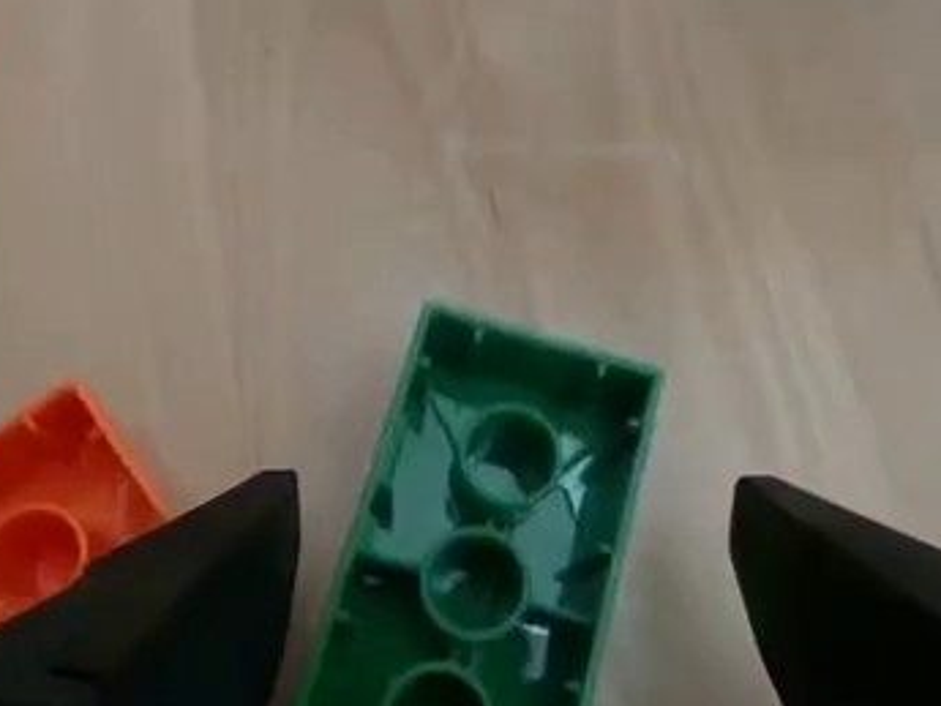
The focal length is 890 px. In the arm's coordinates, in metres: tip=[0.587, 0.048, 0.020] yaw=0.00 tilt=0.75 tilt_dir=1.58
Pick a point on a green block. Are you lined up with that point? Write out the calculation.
Green block: at (467, 576)
Going straight down, the gripper lands at: (525, 500)
Gap right in the picture ≈ -0.007 m
Gap up in the picture ≈ -0.010 m
Picture right, in the arm's axes = (cos(yaw), sin(yaw)) = (cos(0.00), sin(0.00)) = (1.000, 0.000)
Picture up, in the arm's axes = (-sin(yaw), cos(yaw)) = (0.000, 1.000)
Move = gap right × picture right + gap up × picture up = -0.007 × (1.000, 0.000) + (-0.010) × (0.000, 1.000) = (-0.007, -0.010) m
Goal = tip + move = (0.587, 0.048) + (-0.007, -0.010) = (0.580, 0.038) m
Distance to move = √((-0.007)² + (-0.010)²) = 0.012 m
Lined up (within 0.02 m)? 0.012 < 0.02, so yes
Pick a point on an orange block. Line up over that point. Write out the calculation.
Orange block: at (6, 524)
Going straight down, the gripper lands at: (525, 500)
Gap right in the picture ≈ -0.060 m
Gap up in the picture ≈ -0.005 m
Picture right, in the arm's axes = (cos(yaw), sin(yaw)) = (cos(0.00), sin(0.00)) = (1.000, 0.000)
Picture up, in the arm's axes = (-sin(yaw), cos(yaw)) = (0.000, 1.000)
Move = gap right × picture right + gap up × picture up = -0.060 × (1.000, 0.000) + (-0.005) × (0.000, 1.000) = (-0.060, -0.005) m
Goal = tip + move = (0.587, 0.048) + (-0.060, -0.005) = (0.527, 0.043) m
Distance to move = √((-0.060)² + (-0.005)²) = 0.060 m
Already lined up (within 0.02 m)? 0.060 ≥ 0.02, so no
